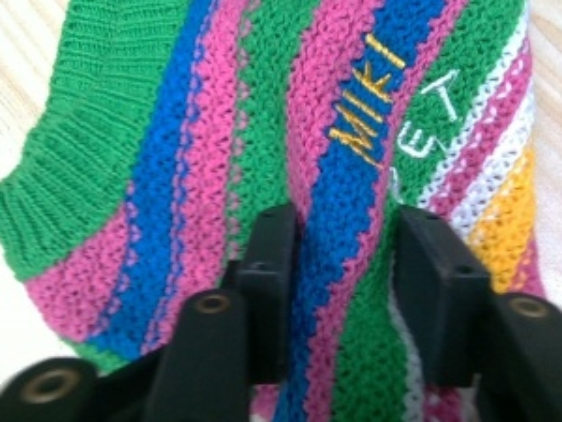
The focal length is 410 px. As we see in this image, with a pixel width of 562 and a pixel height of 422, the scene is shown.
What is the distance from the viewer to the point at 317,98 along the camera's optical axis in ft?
0.29

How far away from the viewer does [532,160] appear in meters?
0.09

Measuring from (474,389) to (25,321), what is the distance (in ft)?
0.38

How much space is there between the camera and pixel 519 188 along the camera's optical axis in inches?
3.52

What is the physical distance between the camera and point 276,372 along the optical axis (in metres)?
0.07

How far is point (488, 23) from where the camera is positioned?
0.09m

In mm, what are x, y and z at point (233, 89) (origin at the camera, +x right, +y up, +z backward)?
(-11, 29, -96)

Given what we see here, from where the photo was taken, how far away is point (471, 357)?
69 mm

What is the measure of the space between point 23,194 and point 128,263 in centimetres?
3.1

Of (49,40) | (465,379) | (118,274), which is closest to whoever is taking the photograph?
(465,379)

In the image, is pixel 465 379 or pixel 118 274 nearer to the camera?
pixel 465 379

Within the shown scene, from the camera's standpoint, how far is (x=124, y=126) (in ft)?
0.33

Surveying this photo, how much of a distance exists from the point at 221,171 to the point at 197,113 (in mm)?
15

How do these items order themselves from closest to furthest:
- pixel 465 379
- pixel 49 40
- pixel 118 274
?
pixel 465 379 → pixel 118 274 → pixel 49 40

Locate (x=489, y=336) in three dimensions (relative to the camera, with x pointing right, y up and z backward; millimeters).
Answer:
(34, -20, -64)

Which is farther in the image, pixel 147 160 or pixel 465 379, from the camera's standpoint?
pixel 147 160

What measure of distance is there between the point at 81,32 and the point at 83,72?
0.01m

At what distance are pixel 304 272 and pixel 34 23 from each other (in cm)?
12.1

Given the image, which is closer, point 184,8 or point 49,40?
point 184,8

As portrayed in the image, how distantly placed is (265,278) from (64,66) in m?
0.09

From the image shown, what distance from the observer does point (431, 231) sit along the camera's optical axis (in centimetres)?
7.9

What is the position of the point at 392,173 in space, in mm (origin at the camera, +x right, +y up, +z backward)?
(25, 8, -90)

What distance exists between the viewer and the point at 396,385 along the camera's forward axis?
7.5cm
